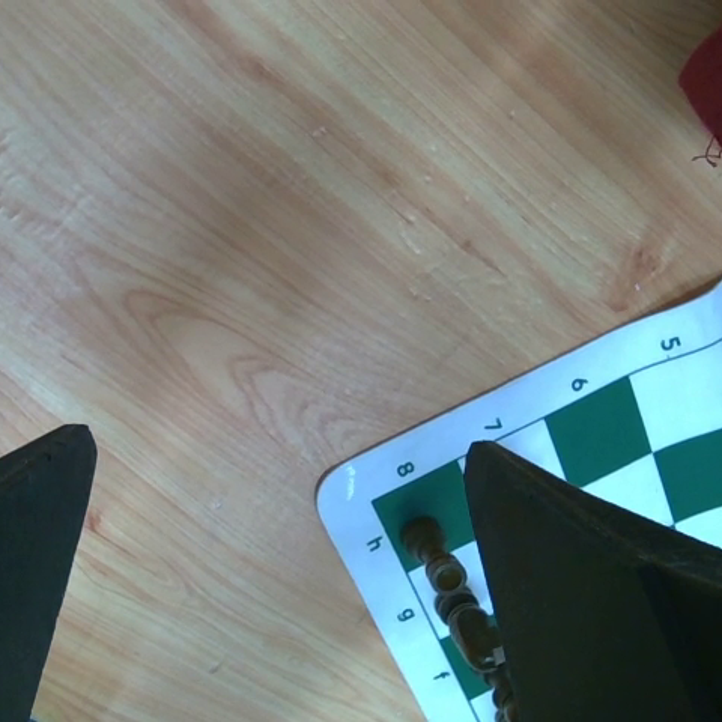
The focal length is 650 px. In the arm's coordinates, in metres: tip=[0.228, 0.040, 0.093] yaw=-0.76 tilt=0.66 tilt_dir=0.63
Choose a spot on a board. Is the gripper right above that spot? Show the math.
Board: at (716, 417)
Where the gripper would land: (246, 366)
Error right in the picture ≈ 0.190 m
Error up in the picture ≈ -0.024 m
Picture right, in the arm's axes = (cos(yaw), sin(yaw)) = (cos(-0.76), sin(-0.76)) = (0.725, -0.689)
Picture up, in the arm's axes = (-sin(yaw), cos(yaw)) = (0.689, 0.725)
Move = error right × picture right + error up × picture up = 0.190 × (0.725, -0.689) + (-0.024) × (0.689, 0.725) = (0.121, -0.148) m
New position = tip + move = (0.228, 0.040) + (0.121, -0.148) = (0.349, -0.108) m
Length of the move = √(0.121² + (-0.148)²) = 0.191 m
Lined up (within 0.02 m)? 0.191 ≥ 0.02, so no
